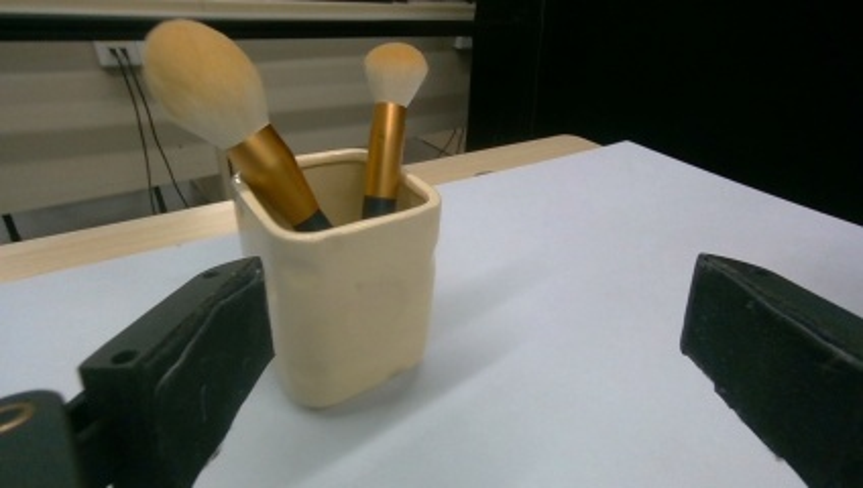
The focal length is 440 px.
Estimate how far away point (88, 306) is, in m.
0.279
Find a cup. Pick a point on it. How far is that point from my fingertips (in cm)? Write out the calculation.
Where the fingertips would meet: at (469, 273), depth ≈ 11.4 cm
Cup: at (349, 273), depth ≈ 18.6 cm
Ahead = object depth - fingertip depth = 18.6 - 11.4 = 7.2 cm
Right of the fingertips ≈ -4.4 cm
Down from the fingertips ≈ 0.5 cm
Total distance = √(ahead² + right² + down²) = √(7.2² + (-4.4)² + 0.5²) = 8.5 cm
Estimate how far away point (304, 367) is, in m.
0.208
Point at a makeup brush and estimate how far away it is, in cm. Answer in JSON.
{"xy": [202, 76], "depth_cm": 17.1}
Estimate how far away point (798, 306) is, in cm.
6.9
